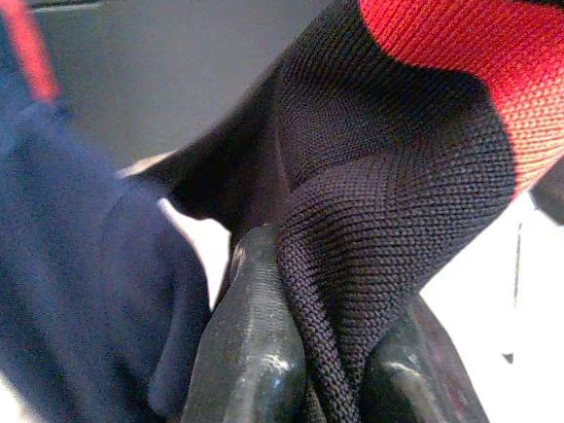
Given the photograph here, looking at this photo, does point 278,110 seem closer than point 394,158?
No

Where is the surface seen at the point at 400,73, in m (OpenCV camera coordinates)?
(0.021, -0.024, 0.069)

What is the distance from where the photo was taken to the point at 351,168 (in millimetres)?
67

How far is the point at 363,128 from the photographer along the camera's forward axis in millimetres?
77

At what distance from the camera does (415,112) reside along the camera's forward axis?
6.9 centimetres

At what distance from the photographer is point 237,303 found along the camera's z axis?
0.062 m

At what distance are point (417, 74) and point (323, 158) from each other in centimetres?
2.4

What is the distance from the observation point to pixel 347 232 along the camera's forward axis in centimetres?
6.0

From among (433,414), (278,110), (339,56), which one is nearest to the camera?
(433,414)

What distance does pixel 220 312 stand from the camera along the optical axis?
0.211ft

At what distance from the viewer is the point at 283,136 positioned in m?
0.096

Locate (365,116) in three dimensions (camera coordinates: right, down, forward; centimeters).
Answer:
(1.6, -1.9, 7.7)

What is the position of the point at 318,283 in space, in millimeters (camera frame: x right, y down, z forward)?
(6, 11, 62)

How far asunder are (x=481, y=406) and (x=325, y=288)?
2.7cm

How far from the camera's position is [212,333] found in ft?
0.202

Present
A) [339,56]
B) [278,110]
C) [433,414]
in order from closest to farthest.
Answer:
[433,414] → [339,56] → [278,110]

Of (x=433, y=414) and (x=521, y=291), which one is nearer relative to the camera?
(x=433, y=414)

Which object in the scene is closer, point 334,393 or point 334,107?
point 334,393

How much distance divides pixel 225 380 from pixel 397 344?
0.083 ft

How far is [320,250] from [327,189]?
1.0cm

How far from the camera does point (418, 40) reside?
6.4cm
